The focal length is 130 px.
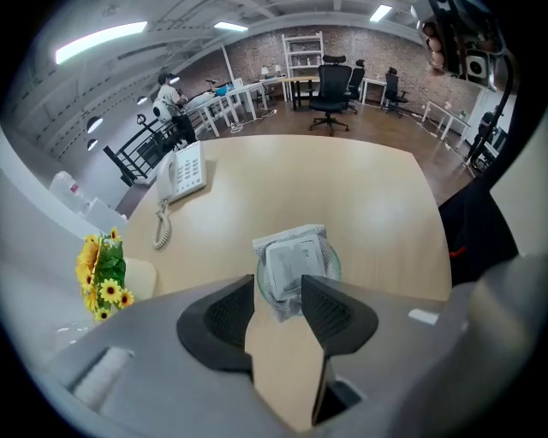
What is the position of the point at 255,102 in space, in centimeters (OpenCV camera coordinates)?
(-60.9, -349.2, 319.2)

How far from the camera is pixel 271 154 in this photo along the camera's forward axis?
0.38 m

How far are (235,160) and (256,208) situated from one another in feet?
0.73

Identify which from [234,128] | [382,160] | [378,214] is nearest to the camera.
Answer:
[378,214]

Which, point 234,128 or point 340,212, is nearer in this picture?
point 340,212

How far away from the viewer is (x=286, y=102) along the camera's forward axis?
3.15 meters

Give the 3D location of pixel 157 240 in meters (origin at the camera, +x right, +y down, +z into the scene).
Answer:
(-0.310, 0.066, 0.270)

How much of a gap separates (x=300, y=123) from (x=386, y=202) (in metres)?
2.59

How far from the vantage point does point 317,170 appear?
0.31 m

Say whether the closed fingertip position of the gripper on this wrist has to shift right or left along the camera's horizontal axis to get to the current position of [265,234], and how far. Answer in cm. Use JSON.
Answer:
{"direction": "left", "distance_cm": 2.8}

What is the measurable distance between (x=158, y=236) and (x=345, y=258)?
43.8cm

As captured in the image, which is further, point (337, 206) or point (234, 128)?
point (234, 128)

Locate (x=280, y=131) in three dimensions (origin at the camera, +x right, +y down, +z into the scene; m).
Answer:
(0.088, -1.507, 2.064)

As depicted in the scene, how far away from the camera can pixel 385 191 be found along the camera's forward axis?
0.811 feet

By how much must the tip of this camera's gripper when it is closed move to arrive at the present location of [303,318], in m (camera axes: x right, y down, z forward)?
(0.033, 0.098, 0.048)

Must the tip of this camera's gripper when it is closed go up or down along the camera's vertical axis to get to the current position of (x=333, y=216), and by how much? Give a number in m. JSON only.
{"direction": "up", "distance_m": 0.052}

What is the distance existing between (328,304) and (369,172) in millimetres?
346

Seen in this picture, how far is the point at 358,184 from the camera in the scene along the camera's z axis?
269 mm

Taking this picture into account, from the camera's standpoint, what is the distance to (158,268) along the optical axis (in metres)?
0.23

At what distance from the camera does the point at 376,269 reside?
0.17 m

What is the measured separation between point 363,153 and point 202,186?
48.3cm

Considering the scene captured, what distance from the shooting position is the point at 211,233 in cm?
26.1

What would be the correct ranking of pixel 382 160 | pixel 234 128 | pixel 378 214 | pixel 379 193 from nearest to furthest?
pixel 378 214
pixel 379 193
pixel 382 160
pixel 234 128

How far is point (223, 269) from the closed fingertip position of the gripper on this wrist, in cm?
15.6

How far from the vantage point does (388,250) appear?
0.606ft

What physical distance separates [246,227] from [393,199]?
332mm
